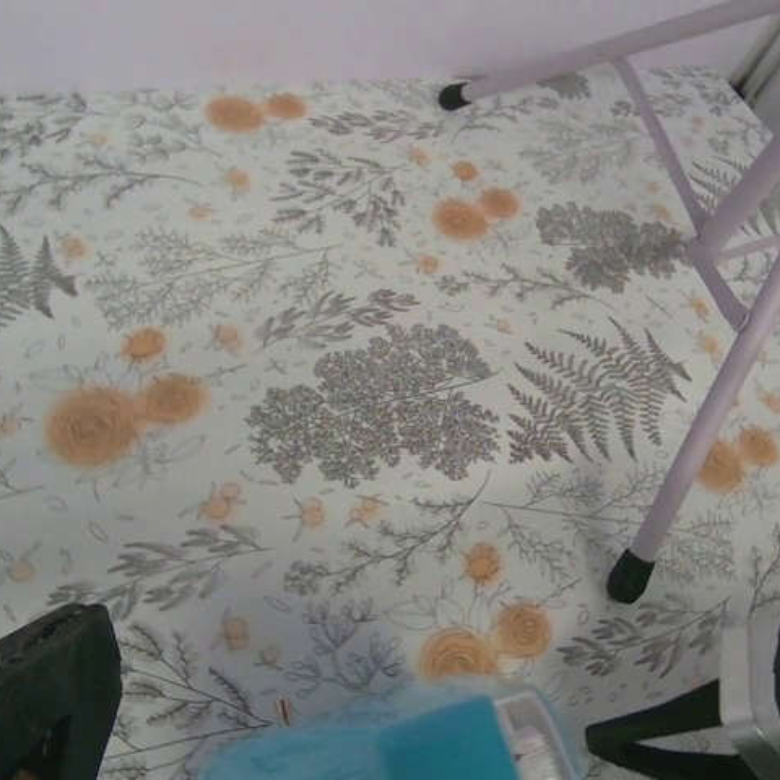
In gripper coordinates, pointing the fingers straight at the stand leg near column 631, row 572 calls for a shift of 9.7 centimeters to the right and 16.9 centimeters down.
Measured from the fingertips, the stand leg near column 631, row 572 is 29.4 centimeters away.
